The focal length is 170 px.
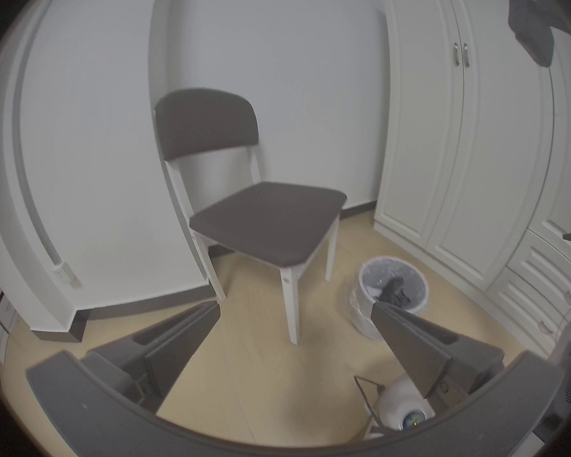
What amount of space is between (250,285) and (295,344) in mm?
353

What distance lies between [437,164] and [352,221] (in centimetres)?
72.1

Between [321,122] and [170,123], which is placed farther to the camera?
[321,122]

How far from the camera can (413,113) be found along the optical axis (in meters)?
0.567

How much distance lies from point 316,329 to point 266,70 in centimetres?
112.7

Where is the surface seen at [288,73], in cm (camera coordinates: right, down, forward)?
(0.4, -74.2, 61.3)

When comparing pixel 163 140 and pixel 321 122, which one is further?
pixel 321 122

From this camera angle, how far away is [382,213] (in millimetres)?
977

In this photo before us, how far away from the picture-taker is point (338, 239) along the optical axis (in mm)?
1041

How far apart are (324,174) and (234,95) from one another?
0.674 metres

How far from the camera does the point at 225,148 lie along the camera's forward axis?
1.683 feet

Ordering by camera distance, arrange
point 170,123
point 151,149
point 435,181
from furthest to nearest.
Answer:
point 435,181 > point 151,149 > point 170,123

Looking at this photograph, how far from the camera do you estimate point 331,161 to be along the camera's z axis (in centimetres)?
95.2

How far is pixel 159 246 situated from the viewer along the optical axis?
0.518 meters

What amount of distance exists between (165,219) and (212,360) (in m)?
0.516

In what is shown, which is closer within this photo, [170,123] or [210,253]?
[170,123]

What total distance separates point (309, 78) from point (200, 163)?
2.262ft

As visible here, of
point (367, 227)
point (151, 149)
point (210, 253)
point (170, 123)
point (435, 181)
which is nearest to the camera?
point (170, 123)

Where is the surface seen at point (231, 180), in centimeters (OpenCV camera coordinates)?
(-26.5, -23.5, 77.9)

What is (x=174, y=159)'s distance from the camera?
38.3 cm

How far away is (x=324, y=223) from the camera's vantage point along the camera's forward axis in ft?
1.260

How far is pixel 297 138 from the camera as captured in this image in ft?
2.648

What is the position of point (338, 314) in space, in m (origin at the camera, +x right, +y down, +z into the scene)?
(0.211, 0.353, 0.620)
